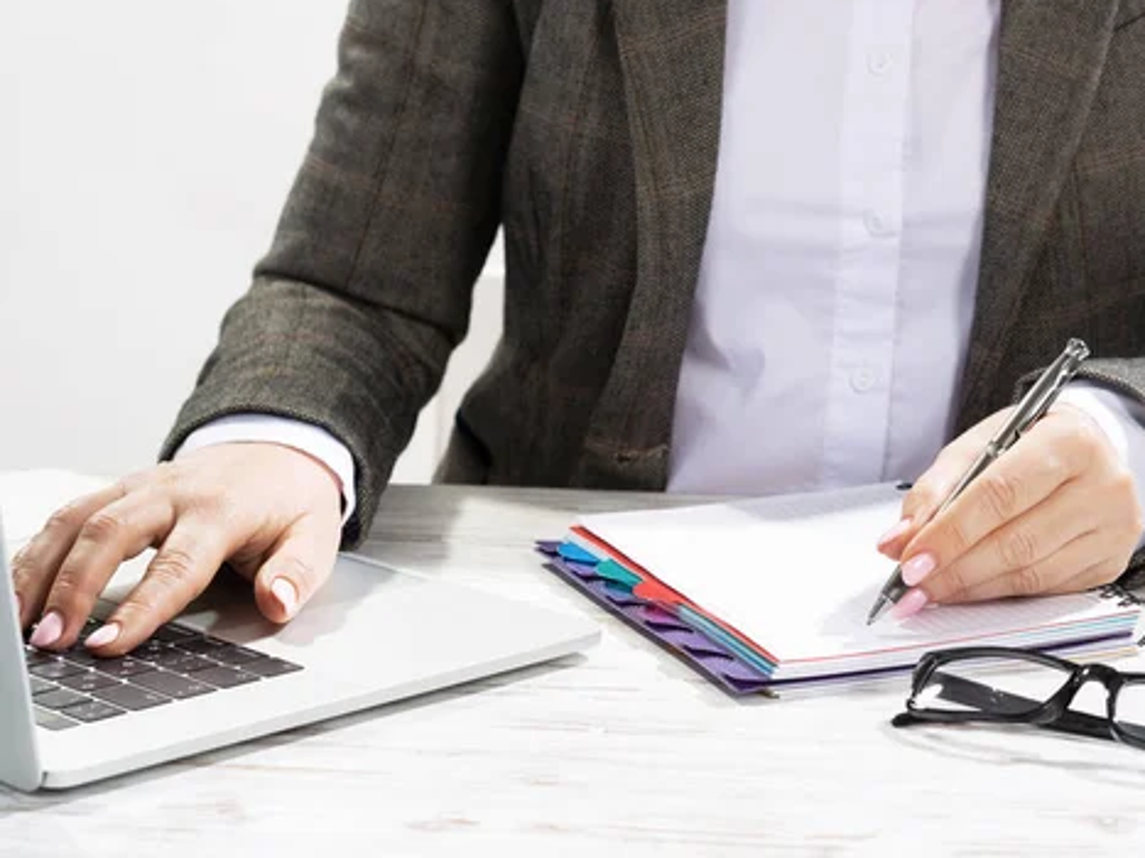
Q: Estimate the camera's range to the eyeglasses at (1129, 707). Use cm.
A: 96.4
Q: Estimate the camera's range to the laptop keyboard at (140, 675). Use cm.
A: 94.7
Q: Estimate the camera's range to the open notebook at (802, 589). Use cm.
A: 105.2
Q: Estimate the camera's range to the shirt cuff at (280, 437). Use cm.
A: 116.1
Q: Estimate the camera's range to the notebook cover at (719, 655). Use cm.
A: 100.2
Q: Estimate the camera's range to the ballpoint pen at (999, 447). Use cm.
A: 106.6
